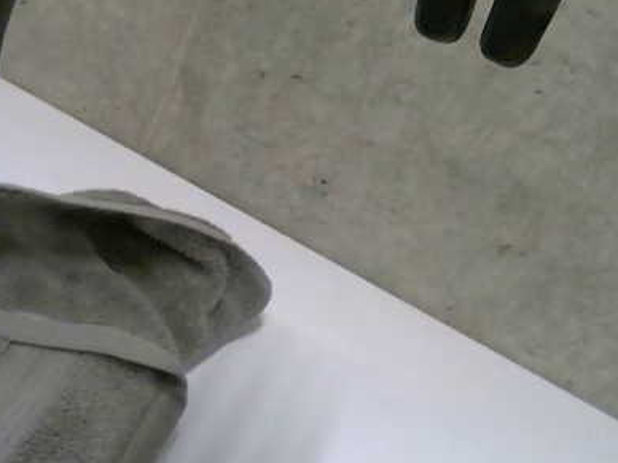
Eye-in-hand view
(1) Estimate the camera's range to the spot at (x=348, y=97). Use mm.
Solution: Relative to the camera, the spot at (x=348, y=97) sits at a depth of 663 mm.
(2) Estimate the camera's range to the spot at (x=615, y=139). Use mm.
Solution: Relative to the camera, the spot at (x=615, y=139) sits at a depth of 617 mm.
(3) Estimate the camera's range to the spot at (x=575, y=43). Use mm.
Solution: Relative to the camera, the spot at (x=575, y=43) sits at a depth of 599 mm.
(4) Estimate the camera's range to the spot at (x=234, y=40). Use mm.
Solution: Relative to the camera, the spot at (x=234, y=40) sits at a depth of 672 mm.
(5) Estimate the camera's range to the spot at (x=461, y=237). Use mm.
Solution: Relative to the camera, the spot at (x=461, y=237) sits at a depth of 683 mm.
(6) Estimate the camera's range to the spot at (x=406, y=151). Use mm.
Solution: Relative to the camera, the spot at (x=406, y=151) sits at a depth of 667 mm.
